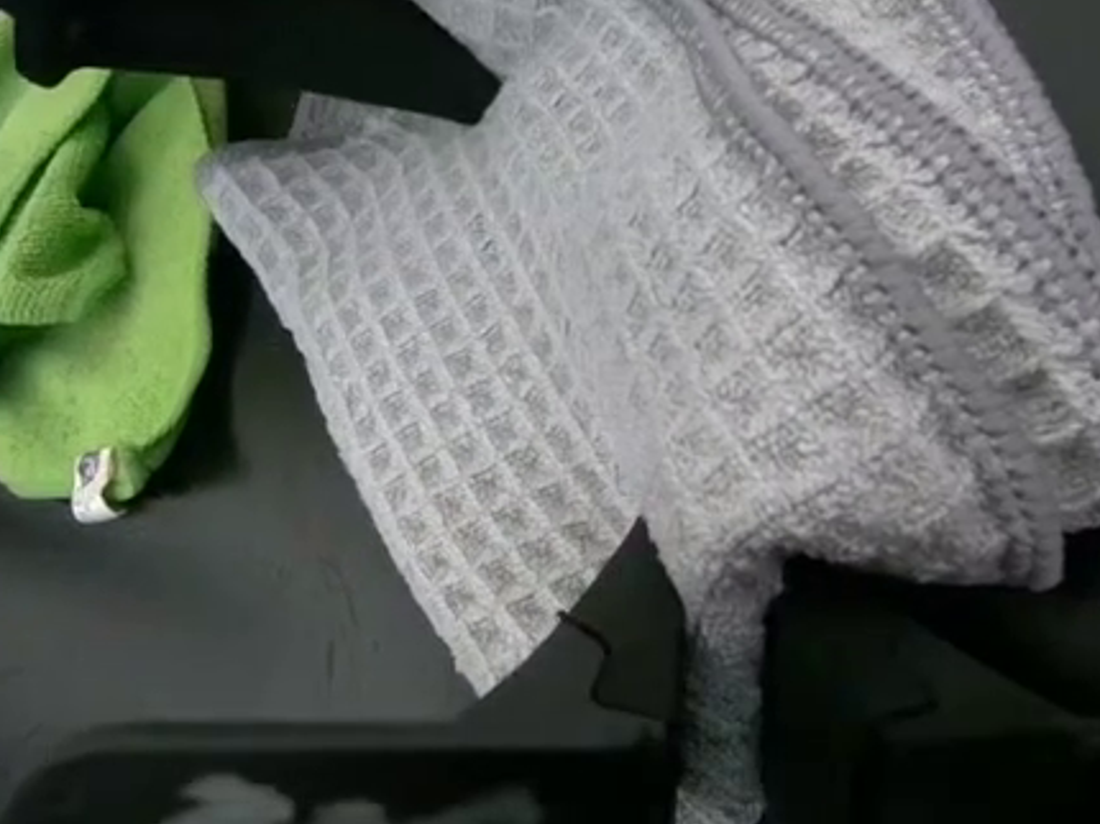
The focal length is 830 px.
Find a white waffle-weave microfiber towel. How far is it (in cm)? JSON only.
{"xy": [715, 300], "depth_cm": 9.3}
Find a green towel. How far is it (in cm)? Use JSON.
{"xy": [44, 336], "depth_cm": 26.6}
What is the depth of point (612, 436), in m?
0.116
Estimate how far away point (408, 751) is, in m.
0.034
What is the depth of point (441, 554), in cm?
13.3
